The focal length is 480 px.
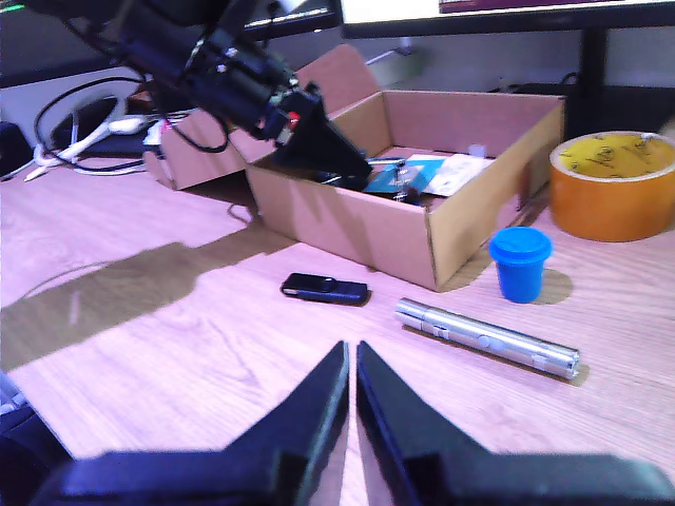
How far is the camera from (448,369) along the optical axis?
288mm

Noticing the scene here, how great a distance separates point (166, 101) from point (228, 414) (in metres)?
0.70

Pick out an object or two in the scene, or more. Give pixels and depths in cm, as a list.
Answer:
- blue cup (520, 264): 29.4 cm
- silver flashlight (487, 336): 28.1 cm
- black stick-like gadget (325, 288): 36.0 cm
- tan tape roll (611, 185): 32.7 cm

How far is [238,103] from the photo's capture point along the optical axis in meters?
0.35

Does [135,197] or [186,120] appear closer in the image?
[186,120]

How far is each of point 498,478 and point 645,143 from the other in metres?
0.40

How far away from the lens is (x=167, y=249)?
1.603 ft

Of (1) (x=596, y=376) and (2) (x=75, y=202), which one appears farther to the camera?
(2) (x=75, y=202)

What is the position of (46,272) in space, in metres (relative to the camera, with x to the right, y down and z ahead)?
(-0.309, 0.020, 0.502)

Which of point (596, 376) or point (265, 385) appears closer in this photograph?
point (596, 376)

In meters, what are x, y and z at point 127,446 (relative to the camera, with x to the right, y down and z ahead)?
(-0.131, 0.118, 0.293)

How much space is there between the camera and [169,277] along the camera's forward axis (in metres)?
0.44

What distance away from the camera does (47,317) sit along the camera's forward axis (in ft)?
1.41

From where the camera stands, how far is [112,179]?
2.276 feet

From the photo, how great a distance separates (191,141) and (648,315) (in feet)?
1.38

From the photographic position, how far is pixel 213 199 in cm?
56.3

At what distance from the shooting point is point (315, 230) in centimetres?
41.1

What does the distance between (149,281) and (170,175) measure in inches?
8.22
